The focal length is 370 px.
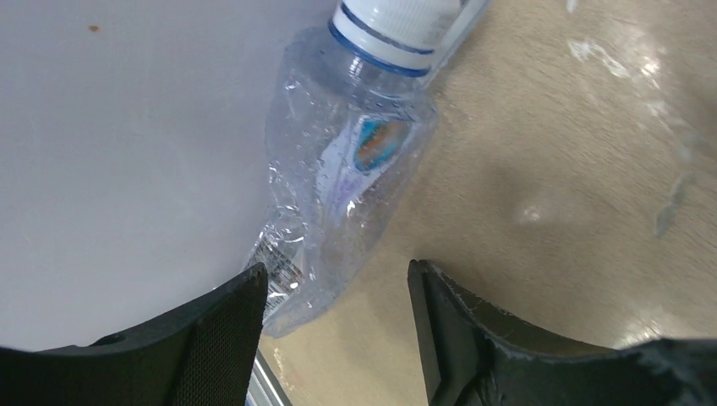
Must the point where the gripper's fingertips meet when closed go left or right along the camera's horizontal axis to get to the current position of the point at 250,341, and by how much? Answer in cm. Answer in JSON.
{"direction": "left", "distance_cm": 2.9}

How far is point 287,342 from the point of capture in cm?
25.2

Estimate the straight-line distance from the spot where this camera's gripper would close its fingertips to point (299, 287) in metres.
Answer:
0.031

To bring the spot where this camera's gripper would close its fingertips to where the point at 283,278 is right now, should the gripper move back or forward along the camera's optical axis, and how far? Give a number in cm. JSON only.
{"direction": "forward", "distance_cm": 2.2}

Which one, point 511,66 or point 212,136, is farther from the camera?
point 212,136

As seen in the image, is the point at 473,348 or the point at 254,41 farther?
the point at 254,41

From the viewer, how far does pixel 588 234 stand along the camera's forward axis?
10.9 cm

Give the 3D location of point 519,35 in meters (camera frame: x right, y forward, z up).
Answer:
(0.046, 0.107, 0.050)

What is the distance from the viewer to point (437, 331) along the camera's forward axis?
0.101 metres

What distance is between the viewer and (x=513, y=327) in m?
0.079

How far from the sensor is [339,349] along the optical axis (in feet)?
0.698

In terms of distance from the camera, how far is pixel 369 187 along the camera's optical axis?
13.7 centimetres

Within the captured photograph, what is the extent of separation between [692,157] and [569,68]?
0.122ft

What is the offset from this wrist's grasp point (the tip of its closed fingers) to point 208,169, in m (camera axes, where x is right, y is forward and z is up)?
(-0.058, 0.004, 0.039)

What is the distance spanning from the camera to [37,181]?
11.2cm

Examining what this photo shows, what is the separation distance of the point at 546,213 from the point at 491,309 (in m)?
0.042

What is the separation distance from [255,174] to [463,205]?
0.324 ft

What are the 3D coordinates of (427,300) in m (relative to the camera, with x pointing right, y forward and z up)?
(0.020, 0.114, -0.030)

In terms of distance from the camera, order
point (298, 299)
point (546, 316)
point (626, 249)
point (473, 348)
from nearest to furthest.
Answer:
point (473, 348) → point (626, 249) → point (546, 316) → point (298, 299)

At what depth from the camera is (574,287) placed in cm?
11.5

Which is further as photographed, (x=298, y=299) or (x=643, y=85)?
(x=298, y=299)

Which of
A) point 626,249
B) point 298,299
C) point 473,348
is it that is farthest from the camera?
point 298,299

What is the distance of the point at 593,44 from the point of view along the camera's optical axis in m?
0.096

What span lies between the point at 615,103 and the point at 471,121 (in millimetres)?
41

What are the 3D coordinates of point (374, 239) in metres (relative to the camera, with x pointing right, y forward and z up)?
(0.005, 0.161, -0.015)

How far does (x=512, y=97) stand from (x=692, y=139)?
4.5 cm
